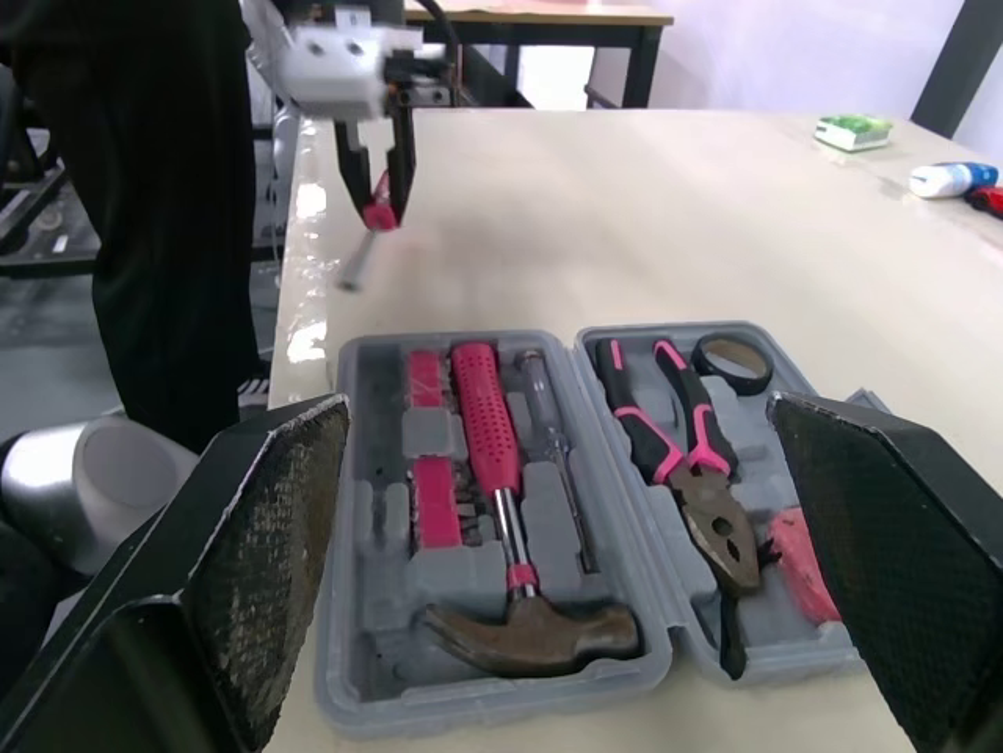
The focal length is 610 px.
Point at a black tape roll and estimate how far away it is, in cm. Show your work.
Position in the image: (718, 349)
Endpoints: (697, 341), (769, 380)
Size in the image = √((769 − 697)² + (380 − 341)²) = 82 px
Actual size ≈ 4.3 cm
Distance from the camera = focal length × actual size ÷ size in the image = 610 × 4.3 ÷ 82 = 32.0 cm
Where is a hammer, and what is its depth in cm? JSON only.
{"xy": [538, 642], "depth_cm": 21.2}
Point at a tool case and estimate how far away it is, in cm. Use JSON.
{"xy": [387, 681], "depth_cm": 20.4}
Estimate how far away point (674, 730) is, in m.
0.204
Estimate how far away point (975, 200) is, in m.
0.562
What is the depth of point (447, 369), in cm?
32.1
